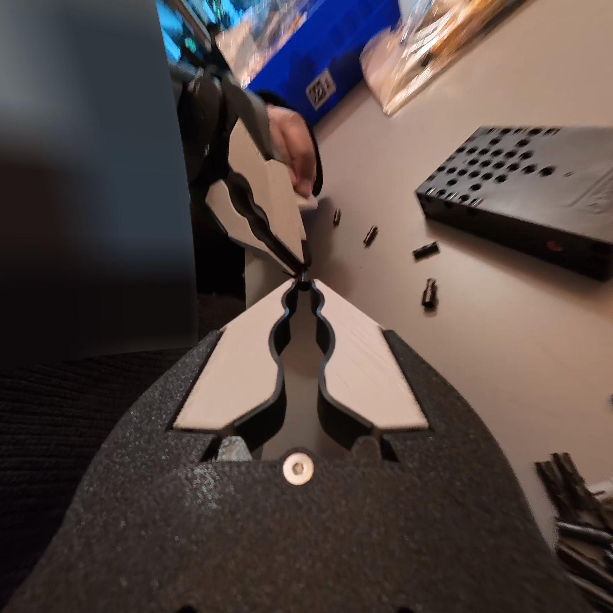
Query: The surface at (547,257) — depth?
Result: It's 4.9 inches away.
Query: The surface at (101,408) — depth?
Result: It's 6.9 inches away.
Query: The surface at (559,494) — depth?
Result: It's 3.4 inches away.
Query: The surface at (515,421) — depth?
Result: It's 4.1 inches away.
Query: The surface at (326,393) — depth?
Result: It's 2.9 inches away.
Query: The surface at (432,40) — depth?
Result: It's 10.5 inches away.
